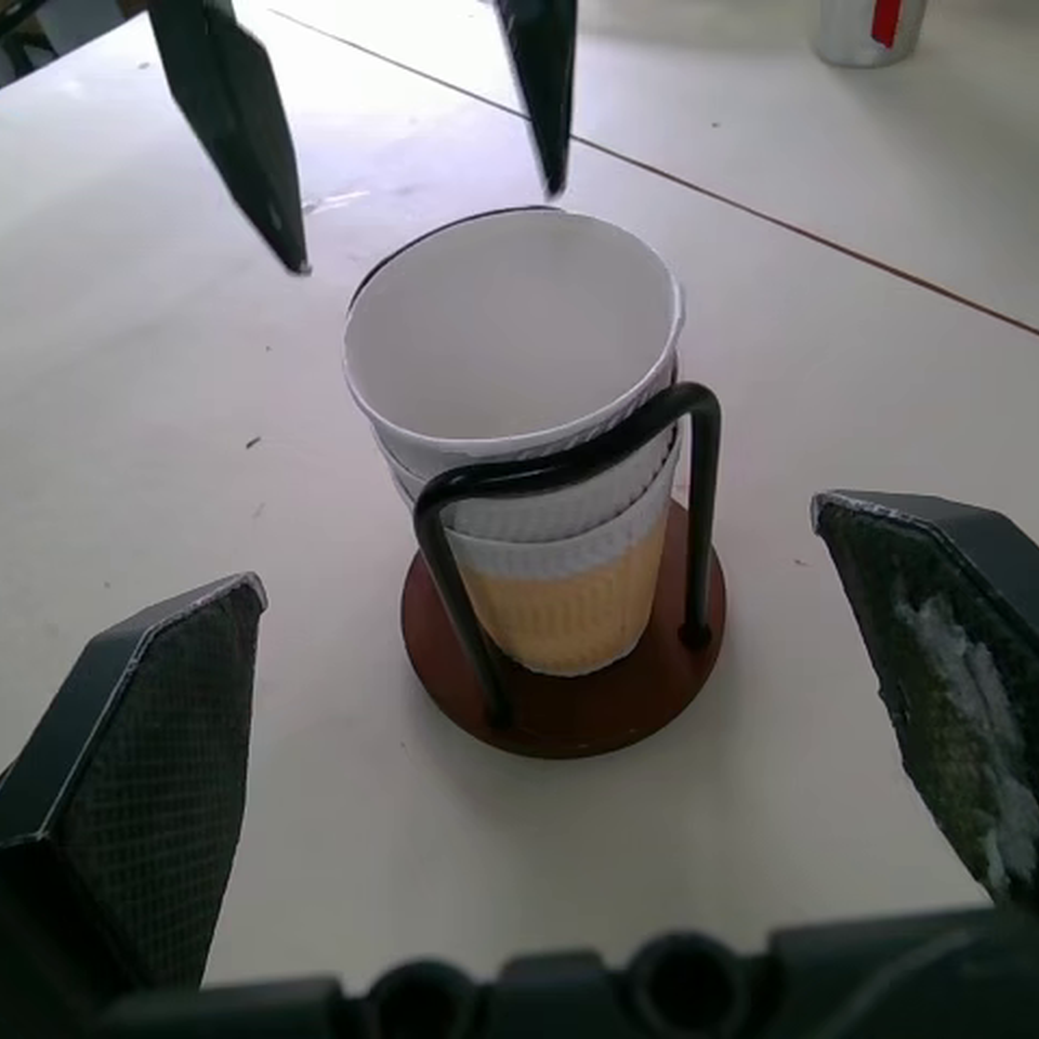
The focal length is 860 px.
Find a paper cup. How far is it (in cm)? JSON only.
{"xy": [505, 336], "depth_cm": 19.7}
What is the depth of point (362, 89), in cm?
49.8
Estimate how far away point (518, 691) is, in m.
0.249
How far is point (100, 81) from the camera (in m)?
0.549
